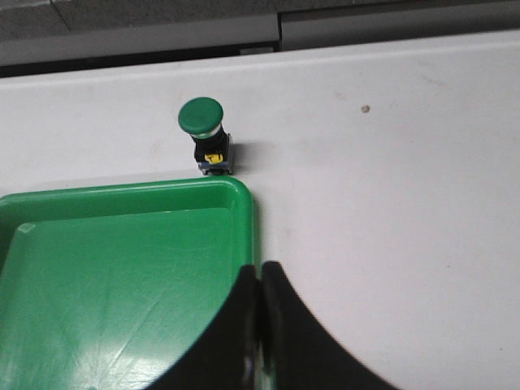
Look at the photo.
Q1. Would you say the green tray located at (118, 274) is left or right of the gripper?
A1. Left

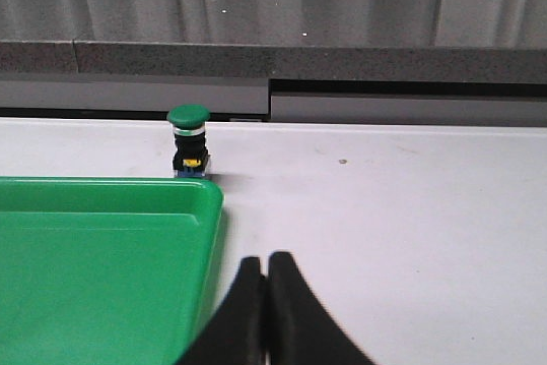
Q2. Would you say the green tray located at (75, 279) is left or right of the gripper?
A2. Left

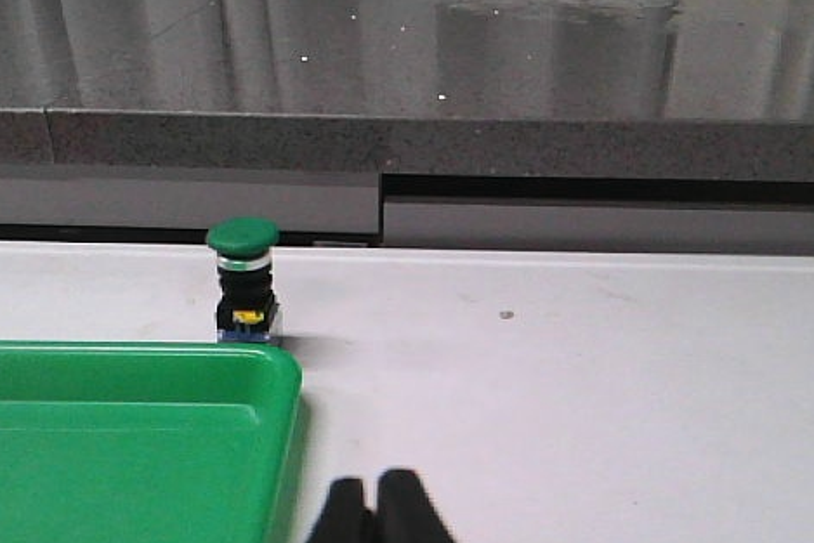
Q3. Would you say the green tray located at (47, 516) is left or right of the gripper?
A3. Left

